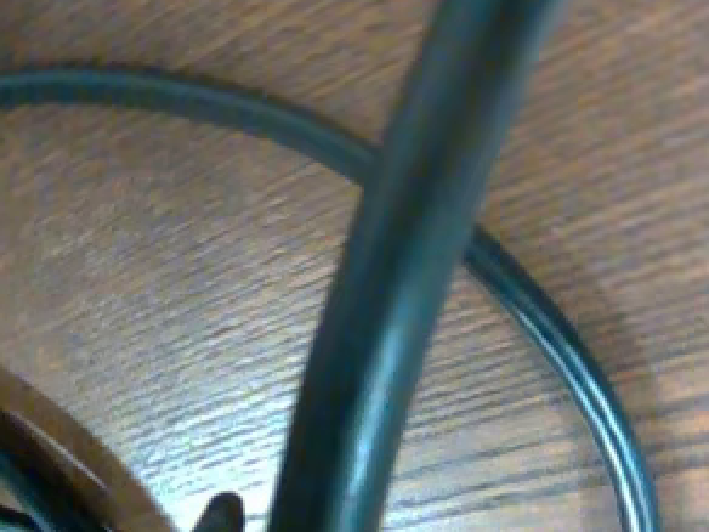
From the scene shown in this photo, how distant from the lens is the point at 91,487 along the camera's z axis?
14.8cm

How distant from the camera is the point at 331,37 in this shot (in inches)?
4.12

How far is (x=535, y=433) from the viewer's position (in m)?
0.119

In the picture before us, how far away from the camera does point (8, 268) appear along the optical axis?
0.134 meters

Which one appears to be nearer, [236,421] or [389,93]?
[389,93]

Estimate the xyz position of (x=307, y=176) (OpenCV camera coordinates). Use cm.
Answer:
(-0.7, -1.3, 11.3)

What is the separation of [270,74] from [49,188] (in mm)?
44

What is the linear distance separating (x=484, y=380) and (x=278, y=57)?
2.15 inches

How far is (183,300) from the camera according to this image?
126 millimetres

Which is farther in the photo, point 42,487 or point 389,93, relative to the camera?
point 42,487

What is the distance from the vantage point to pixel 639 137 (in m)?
0.100

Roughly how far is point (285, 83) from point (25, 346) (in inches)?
2.83

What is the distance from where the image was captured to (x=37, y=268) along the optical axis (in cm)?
13.2

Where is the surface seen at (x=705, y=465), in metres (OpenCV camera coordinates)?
(0.047, 0.027, 0.113)

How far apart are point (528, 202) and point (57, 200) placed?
74mm

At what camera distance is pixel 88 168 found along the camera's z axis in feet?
0.400

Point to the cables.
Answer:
(377, 314)
